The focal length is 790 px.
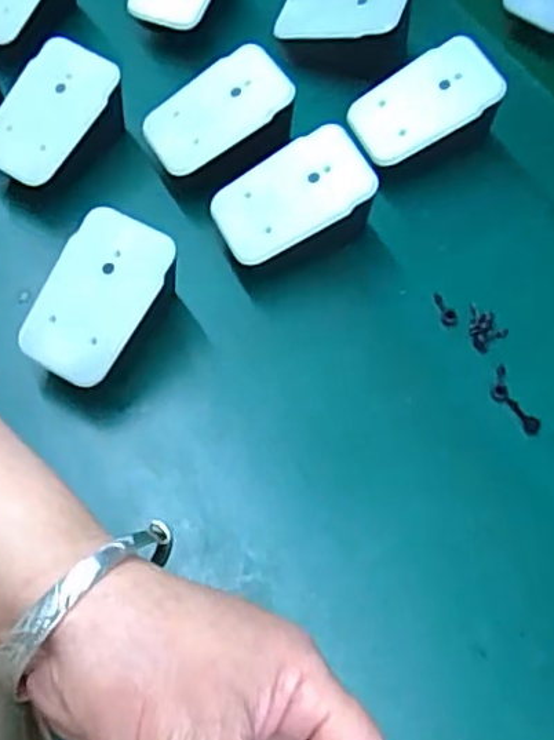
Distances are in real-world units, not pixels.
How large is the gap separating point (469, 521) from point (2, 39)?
33.2 cm

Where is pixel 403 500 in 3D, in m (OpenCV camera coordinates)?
(0.050, 0.052, 0.315)

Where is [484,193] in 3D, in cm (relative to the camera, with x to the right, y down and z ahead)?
(10.1, -8.6, 38.2)

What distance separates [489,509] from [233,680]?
0.456 feet

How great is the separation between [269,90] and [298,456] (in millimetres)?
166

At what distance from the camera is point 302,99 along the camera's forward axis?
1.409 feet

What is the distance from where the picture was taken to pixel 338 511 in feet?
1.04

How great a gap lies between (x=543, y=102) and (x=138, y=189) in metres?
0.21

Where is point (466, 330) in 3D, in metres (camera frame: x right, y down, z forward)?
(0.084, -0.018, 0.347)

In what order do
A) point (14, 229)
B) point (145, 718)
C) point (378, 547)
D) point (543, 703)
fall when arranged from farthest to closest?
point (14, 229) > point (378, 547) > point (543, 703) > point (145, 718)

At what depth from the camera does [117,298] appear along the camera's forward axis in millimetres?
320

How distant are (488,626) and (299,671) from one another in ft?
0.31

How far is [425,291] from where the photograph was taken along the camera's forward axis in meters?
0.36

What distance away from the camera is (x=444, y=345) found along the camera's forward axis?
346 mm

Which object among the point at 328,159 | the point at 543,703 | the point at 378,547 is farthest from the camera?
the point at 328,159

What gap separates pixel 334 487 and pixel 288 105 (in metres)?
0.17

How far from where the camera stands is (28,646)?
0.22 m

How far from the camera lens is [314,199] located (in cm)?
33.9

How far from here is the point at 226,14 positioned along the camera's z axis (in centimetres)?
42.0

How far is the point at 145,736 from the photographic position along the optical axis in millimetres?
206

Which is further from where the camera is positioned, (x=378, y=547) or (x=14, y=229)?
(x=14, y=229)

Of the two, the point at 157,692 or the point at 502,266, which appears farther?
the point at 502,266
